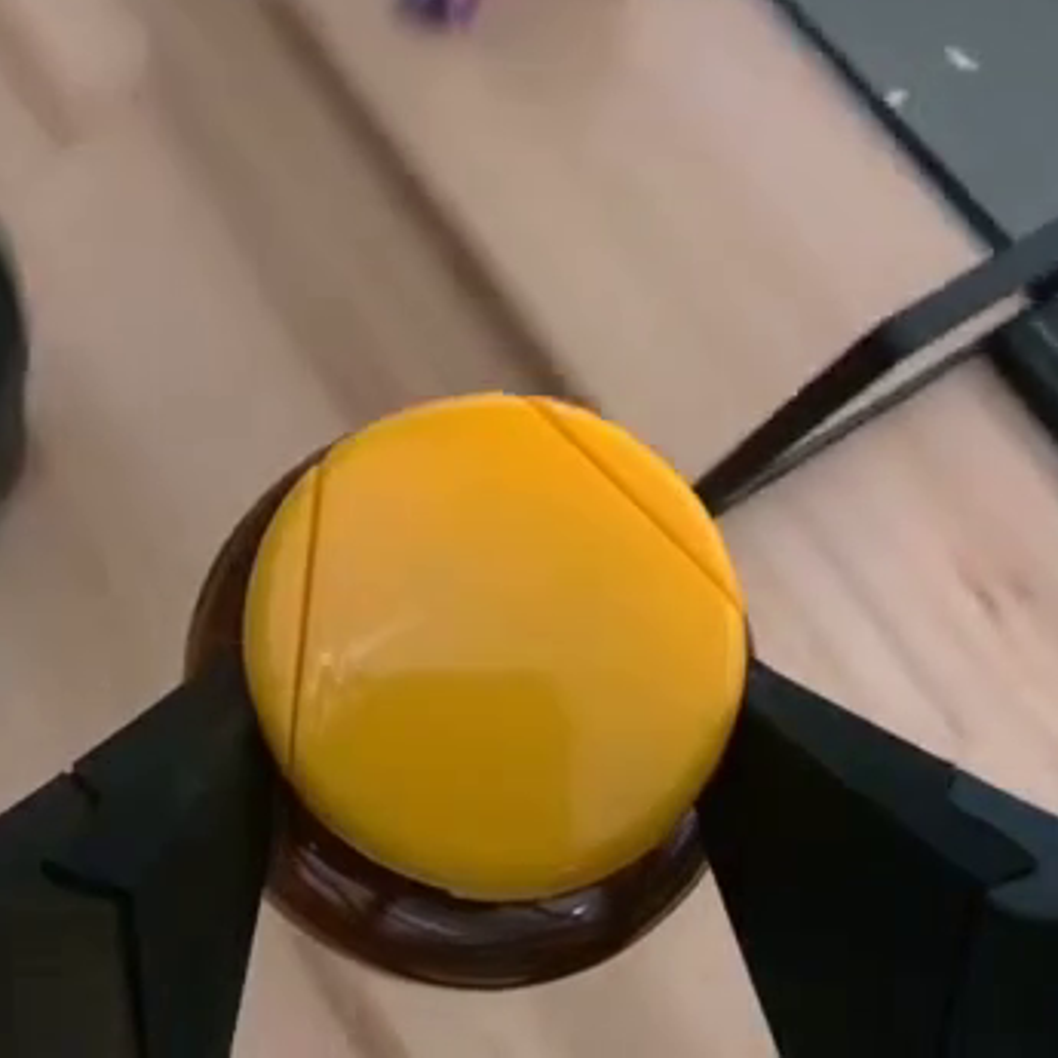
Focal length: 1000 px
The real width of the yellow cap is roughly 46 millimeters.
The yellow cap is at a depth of 92 millimeters.
